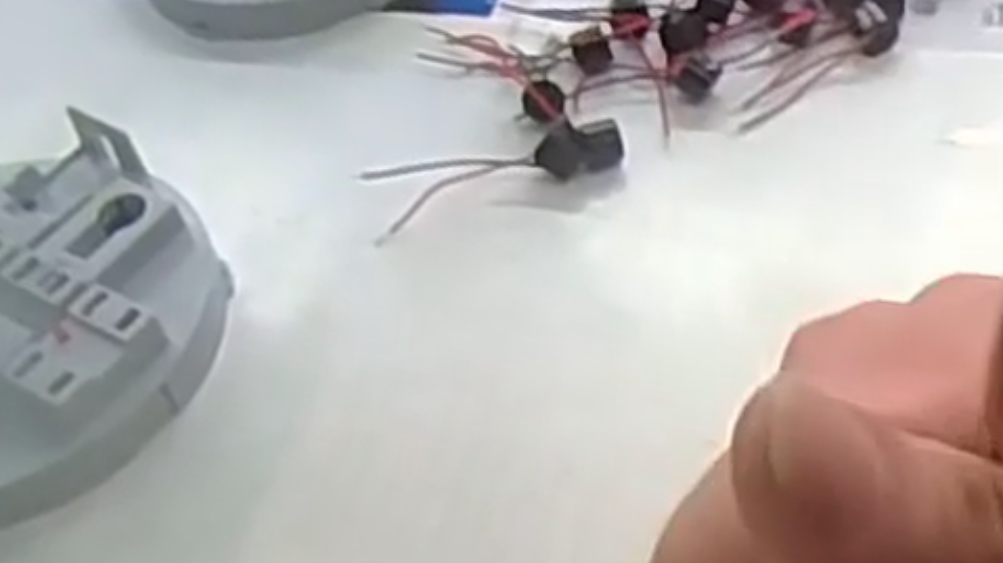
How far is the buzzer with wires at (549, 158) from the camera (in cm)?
39.4
